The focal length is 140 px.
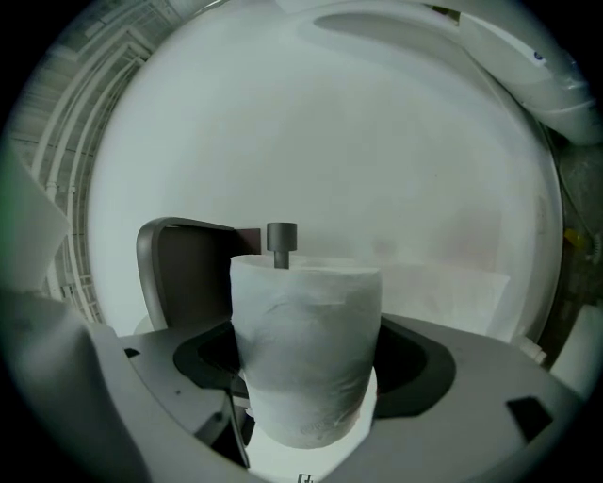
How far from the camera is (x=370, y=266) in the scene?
14.3 cm

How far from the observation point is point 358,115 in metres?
0.131

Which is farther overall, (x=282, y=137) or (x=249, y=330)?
(x=282, y=137)

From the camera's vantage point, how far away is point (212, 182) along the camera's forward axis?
5.94 inches

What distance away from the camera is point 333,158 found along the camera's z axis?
13.8 cm

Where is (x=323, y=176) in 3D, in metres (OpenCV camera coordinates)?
(0.021, -0.070, 0.141)

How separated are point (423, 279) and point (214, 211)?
0.262m

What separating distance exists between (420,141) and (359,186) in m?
0.112

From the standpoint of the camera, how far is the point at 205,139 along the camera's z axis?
0.483 ft

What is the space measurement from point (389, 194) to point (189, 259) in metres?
0.193

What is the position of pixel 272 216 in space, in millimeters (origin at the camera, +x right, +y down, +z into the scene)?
(-33, -29, 149)

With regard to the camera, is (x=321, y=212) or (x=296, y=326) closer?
(x=296, y=326)

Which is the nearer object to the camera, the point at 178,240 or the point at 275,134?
the point at 178,240

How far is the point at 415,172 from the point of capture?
13.0cm

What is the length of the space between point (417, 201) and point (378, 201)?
5.1 cm

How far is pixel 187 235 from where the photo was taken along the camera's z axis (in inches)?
3.25

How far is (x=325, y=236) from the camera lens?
145 millimetres

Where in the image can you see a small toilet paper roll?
[306,397]
